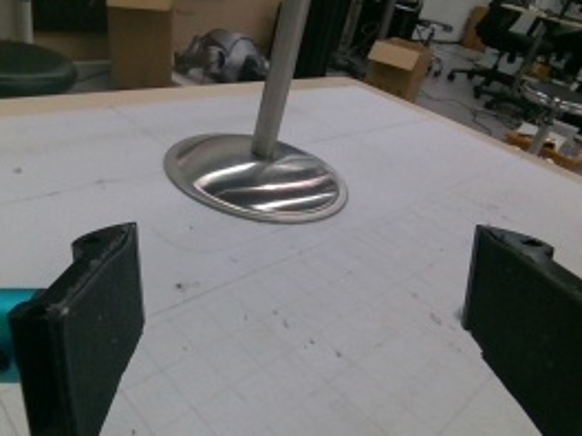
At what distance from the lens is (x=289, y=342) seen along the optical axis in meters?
0.232

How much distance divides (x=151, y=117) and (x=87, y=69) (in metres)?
2.260

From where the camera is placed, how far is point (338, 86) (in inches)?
27.40

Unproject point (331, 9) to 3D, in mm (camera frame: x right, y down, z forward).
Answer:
(125, -652, 1520)

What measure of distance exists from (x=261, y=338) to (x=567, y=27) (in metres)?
4.139

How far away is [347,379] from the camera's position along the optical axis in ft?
0.724

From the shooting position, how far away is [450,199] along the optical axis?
43.1cm

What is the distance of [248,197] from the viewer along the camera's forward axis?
1.104 ft

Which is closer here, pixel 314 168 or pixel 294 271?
pixel 294 271

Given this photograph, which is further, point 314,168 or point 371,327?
point 314,168

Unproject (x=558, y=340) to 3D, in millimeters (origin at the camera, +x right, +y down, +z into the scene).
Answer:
(42, 19, 77)

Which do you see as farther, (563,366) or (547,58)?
(547,58)

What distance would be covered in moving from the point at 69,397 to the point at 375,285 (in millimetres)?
241

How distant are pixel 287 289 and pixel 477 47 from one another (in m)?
4.469

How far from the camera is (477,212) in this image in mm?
419

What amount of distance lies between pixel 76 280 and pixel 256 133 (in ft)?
0.997

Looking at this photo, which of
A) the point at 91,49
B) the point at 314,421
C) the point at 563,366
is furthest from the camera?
the point at 91,49

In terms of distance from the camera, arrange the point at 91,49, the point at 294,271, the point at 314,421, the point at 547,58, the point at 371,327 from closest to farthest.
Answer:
the point at 314,421, the point at 371,327, the point at 294,271, the point at 91,49, the point at 547,58

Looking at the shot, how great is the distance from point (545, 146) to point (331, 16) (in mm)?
1696

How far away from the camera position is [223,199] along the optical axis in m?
0.329

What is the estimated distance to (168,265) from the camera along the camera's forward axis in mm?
261

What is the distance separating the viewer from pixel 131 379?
0.191m

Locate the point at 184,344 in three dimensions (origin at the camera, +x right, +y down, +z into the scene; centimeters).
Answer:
(-4.9, 5.8, 21.4)
